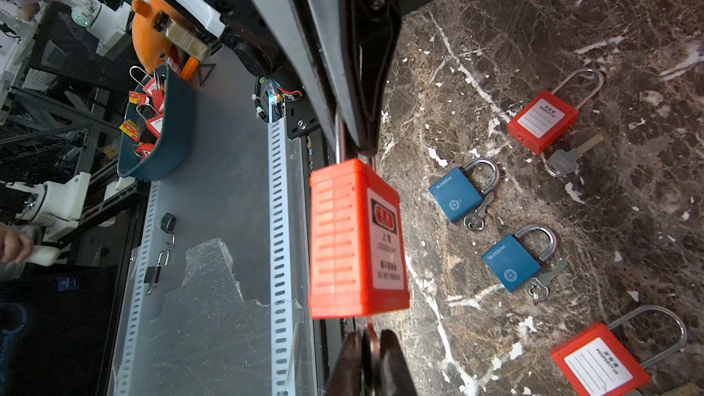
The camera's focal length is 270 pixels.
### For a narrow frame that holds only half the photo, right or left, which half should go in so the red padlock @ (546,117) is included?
right

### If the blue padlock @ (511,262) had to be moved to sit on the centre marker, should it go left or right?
left

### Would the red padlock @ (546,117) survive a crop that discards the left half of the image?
yes

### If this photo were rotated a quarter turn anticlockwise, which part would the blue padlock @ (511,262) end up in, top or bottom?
top

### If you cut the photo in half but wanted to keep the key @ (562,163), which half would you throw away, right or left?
left

